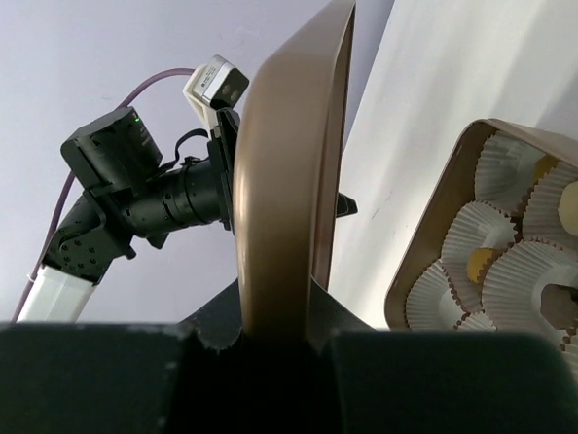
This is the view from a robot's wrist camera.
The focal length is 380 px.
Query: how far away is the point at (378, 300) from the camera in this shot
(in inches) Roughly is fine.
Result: That's 19 inches.
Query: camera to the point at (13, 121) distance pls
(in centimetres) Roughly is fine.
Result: Roughly 62 centimetres from the viewpoint.
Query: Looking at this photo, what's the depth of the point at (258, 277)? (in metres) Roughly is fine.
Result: Roughly 0.07 metres from the viewpoint.
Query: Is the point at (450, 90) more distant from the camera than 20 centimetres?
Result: yes
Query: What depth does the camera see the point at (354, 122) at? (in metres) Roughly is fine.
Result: Roughly 0.67 metres from the viewpoint.
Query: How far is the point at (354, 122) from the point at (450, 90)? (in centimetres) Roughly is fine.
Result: Around 28 centimetres, point to point.
